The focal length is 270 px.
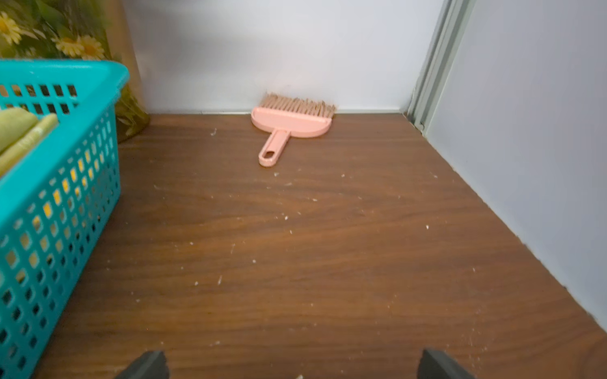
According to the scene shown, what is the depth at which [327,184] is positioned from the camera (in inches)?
12.62

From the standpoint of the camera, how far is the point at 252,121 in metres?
0.411

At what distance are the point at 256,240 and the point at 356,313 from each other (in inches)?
3.97

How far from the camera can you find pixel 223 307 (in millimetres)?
189

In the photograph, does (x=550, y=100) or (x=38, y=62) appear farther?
(x=550, y=100)

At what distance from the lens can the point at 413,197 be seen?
0.325 metres

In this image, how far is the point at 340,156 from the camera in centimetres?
37.6

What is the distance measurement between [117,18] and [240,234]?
0.261 meters

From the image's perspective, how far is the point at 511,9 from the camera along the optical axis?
14.41 inches

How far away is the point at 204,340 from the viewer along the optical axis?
0.169 metres

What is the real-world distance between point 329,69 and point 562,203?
33.1cm

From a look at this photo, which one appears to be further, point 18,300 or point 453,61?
point 453,61

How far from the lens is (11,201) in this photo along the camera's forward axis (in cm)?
9.7

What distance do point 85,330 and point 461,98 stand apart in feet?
1.647

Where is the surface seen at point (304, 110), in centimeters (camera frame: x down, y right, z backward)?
(-11.6, 0.0, -44.8)

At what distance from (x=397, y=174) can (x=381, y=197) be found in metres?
0.058

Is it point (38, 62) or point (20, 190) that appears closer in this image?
point (20, 190)

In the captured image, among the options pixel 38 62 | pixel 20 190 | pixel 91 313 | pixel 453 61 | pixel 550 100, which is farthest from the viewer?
pixel 453 61

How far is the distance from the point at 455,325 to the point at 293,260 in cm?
12.7

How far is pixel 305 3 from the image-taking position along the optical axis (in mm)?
407

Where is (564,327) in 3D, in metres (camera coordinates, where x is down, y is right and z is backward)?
(0.098, 0.195, -0.219)

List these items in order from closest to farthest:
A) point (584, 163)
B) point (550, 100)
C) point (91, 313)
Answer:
point (91, 313) < point (584, 163) < point (550, 100)

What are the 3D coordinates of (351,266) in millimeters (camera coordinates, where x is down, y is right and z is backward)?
(62, 40, -233)
